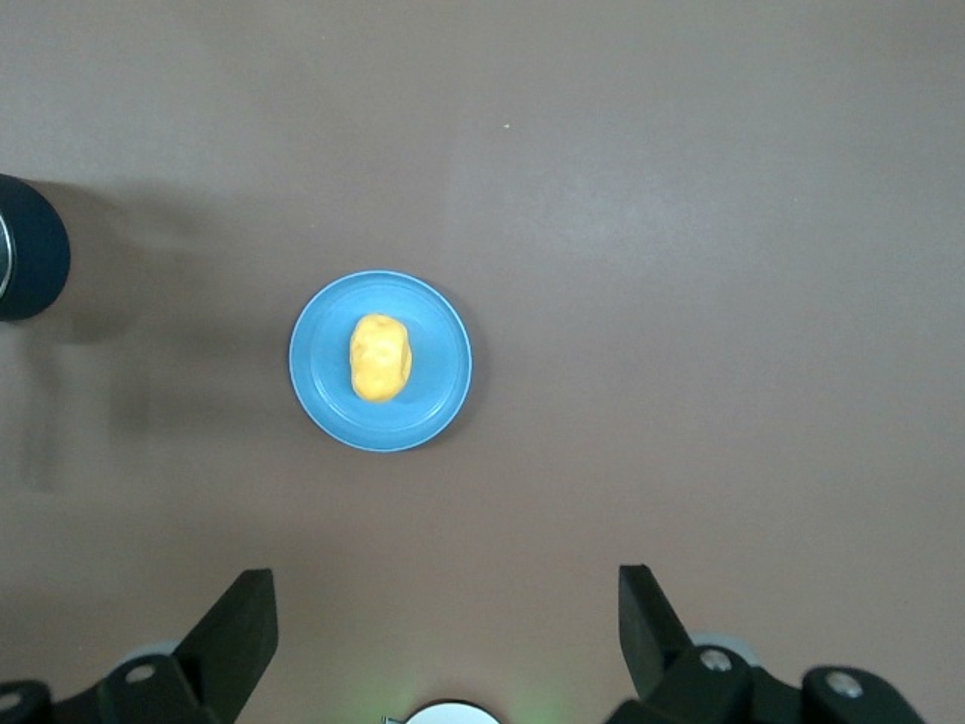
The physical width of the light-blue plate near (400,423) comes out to 20 cm.
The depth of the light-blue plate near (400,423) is 65 cm.
